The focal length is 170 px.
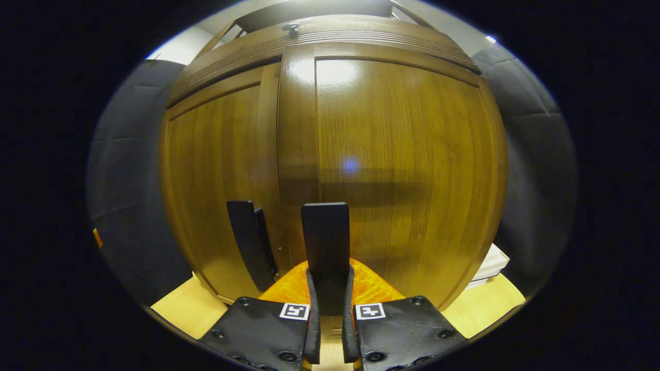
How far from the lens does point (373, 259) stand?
147 mm

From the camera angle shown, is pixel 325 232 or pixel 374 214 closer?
pixel 325 232

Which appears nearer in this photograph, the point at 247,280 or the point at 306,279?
the point at 306,279

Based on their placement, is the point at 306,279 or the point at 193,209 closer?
the point at 306,279

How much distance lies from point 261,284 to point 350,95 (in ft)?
0.71

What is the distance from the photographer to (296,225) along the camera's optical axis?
0.14 meters

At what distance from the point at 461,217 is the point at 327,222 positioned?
0.15m

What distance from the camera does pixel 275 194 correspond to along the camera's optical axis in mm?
133

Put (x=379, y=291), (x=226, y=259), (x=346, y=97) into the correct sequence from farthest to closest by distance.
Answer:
(x=226, y=259) > (x=346, y=97) > (x=379, y=291)

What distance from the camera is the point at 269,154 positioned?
12.7 centimetres

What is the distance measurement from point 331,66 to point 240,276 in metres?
0.29

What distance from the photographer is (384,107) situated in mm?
118

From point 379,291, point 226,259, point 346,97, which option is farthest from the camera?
point 226,259

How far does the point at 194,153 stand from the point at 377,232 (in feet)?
0.71

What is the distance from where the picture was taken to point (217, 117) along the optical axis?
0.12 meters

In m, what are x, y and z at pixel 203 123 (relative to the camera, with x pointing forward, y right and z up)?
(0.127, -0.141, 0.083)

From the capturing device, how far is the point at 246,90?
0.12 metres

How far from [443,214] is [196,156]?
27.2 cm

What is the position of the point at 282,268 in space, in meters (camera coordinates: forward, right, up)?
(0.142, -0.048, -0.089)

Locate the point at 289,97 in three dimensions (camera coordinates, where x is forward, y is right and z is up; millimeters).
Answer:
(118, -36, 89)

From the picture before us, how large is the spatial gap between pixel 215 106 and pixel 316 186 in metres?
0.15

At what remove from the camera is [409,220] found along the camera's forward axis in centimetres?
13.7

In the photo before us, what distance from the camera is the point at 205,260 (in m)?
0.17
